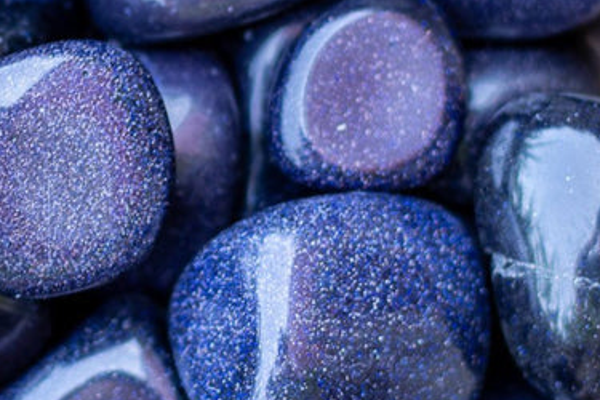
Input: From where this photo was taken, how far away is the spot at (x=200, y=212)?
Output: Somewhere near 22.9 cm.
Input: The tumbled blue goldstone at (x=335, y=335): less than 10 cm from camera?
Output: No.
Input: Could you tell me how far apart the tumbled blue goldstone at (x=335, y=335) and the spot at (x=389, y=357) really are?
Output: Around 0.5 cm.
